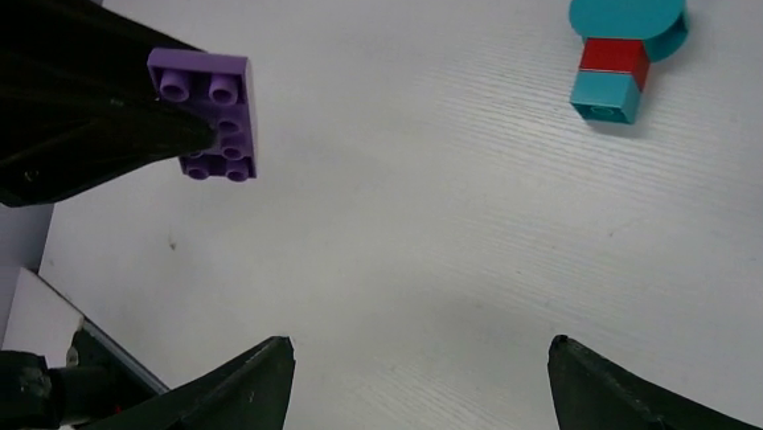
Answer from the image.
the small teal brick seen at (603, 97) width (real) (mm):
39
